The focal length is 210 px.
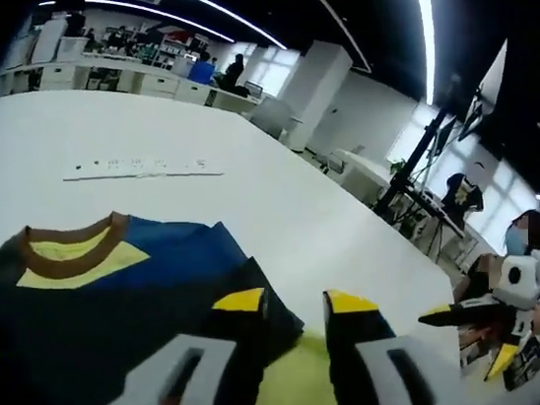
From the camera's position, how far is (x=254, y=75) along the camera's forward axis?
506.9cm

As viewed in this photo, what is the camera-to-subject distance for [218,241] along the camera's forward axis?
226 mm

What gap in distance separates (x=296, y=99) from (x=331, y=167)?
195.5 cm

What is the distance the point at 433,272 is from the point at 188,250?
1.936 feet

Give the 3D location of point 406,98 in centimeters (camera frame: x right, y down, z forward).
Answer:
(299.5, -239.5, 349.4)

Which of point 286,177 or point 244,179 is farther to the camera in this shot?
point 286,177

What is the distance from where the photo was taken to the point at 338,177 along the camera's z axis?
246.3cm

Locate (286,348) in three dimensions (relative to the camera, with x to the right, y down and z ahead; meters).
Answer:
(0.011, 0.129, 0.151)

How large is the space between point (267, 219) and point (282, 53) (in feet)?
19.274

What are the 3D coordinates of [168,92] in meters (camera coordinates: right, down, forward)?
(-1.061, -1.099, 1.704)

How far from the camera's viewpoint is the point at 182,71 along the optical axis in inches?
78.79

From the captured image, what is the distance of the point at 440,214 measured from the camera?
20.71 inches

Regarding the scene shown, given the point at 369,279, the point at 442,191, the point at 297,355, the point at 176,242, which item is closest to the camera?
the point at 297,355

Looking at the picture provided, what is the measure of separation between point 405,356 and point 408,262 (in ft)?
1.578

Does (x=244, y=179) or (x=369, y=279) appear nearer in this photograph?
(x=369, y=279)

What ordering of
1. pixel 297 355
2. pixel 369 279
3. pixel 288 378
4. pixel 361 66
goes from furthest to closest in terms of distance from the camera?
pixel 361 66
pixel 369 279
pixel 297 355
pixel 288 378

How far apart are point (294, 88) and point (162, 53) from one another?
3651 millimetres

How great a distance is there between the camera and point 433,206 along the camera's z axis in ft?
1.789

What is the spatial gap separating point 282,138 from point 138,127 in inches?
102.71

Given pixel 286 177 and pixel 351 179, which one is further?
pixel 351 179

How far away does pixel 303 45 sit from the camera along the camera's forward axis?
4.097 metres

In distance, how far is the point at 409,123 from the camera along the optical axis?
355.1 cm

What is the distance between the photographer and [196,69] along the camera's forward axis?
1929 millimetres
